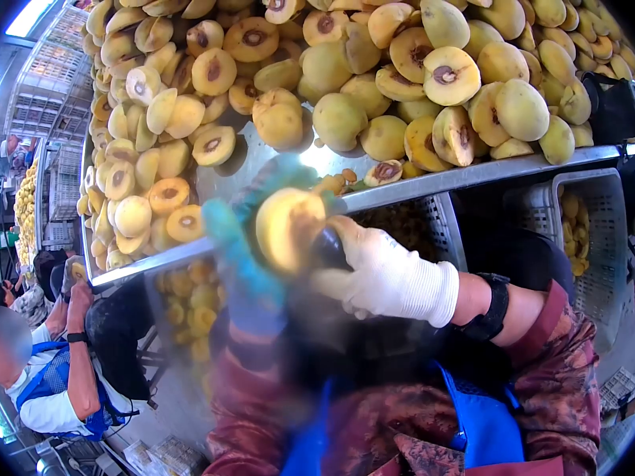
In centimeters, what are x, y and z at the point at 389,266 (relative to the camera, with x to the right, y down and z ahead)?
(5.4, 2.1, 17.6)

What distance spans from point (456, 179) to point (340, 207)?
0.422 feet

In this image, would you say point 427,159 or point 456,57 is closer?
point 456,57

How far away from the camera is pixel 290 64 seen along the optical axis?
0.256 m

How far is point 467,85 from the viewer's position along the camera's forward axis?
0.162 metres

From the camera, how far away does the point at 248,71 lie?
286 millimetres

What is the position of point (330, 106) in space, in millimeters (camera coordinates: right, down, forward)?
(15, -148, 247)

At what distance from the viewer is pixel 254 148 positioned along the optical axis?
32.5cm

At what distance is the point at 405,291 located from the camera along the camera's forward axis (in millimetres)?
171

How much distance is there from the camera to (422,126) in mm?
231

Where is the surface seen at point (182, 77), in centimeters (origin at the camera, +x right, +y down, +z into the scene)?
(-21.0, -25.2, 27.7)

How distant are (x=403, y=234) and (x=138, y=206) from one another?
58.0cm

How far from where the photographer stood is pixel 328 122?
25.1 cm

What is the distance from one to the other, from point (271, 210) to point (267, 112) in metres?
0.166

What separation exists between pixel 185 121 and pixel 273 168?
8.17 inches

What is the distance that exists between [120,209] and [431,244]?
646 mm

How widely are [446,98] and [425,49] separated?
0.213 feet

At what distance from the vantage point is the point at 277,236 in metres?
0.181

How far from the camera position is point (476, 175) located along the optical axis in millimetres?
214
